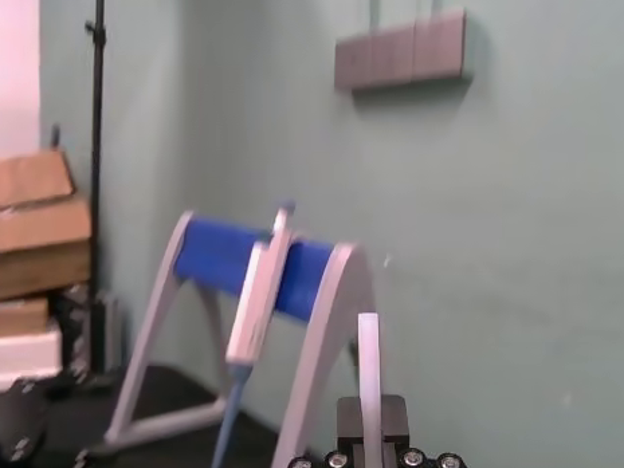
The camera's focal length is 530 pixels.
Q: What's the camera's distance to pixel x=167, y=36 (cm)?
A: Looks like 146.6 cm.
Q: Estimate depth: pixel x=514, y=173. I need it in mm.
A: 709 mm, roughly.
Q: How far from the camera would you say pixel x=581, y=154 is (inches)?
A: I'd estimate 25.1 in.
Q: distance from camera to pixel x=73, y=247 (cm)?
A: The camera is 180.2 cm from pixel x=73, y=247.
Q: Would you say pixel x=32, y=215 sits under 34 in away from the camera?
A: No
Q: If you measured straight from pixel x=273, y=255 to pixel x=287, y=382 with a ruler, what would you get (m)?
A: Just about 0.691 m.
